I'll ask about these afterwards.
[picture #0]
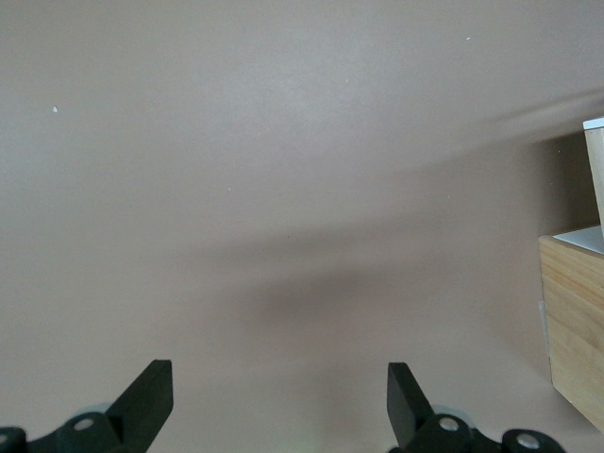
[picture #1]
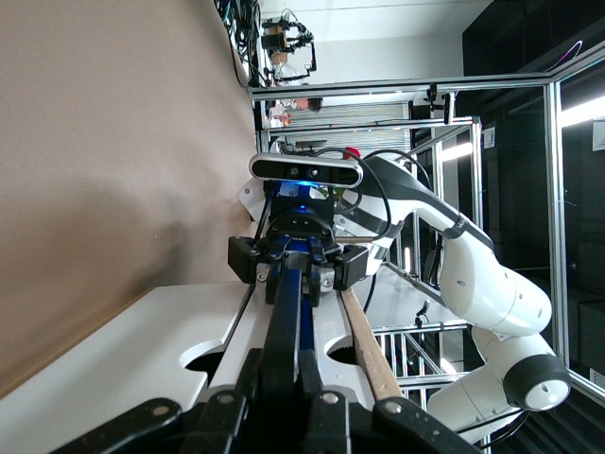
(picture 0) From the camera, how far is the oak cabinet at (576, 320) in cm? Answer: 49.2cm
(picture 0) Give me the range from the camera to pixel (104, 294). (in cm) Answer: 55.2cm
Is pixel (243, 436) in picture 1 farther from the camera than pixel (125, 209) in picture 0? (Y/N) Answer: N
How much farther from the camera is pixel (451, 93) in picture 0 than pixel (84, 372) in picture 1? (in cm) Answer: 28.2cm
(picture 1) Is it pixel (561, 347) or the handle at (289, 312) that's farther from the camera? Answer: Pixel (561, 347)
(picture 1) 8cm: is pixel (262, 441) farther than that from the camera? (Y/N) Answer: Y
